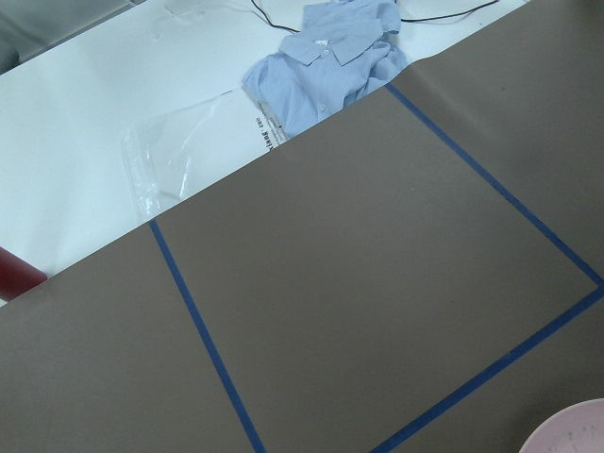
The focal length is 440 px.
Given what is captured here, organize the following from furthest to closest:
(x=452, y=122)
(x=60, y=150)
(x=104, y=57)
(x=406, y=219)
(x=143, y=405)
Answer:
(x=104, y=57), (x=60, y=150), (x=452, y=122), (x=406, y=219), (x=143, y=405)

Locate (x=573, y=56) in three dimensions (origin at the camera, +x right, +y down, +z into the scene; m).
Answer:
(0.395, -0.252, 0.636)

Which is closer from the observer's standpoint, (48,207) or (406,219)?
(406,219)

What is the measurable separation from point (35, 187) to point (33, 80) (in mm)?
297

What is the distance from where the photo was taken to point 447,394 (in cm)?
44.8

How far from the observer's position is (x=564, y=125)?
0.582 m

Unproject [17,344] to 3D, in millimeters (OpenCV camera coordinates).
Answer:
(-359, 146, 551)

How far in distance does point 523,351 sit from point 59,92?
3.088ft

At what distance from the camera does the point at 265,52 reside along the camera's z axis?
0.857 meters

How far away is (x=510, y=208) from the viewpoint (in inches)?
21.13

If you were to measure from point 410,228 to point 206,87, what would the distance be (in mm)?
510

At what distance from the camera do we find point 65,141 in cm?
82.4

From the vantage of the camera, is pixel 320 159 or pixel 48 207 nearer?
pixel 320 159

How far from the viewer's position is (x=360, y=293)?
20.24 inches

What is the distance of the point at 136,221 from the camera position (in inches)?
28.41

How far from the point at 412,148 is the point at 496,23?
28.1 centimetres

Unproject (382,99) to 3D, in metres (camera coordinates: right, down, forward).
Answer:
(0.119, -0.192, 0.652)

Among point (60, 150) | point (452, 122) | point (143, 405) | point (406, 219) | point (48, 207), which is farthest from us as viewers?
point (60, 150)

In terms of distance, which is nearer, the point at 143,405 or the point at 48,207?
the point at 143,405

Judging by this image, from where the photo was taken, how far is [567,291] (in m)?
0.478

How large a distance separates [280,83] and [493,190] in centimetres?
42.6

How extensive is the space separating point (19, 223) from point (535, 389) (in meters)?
0.795

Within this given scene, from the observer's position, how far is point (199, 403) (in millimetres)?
482
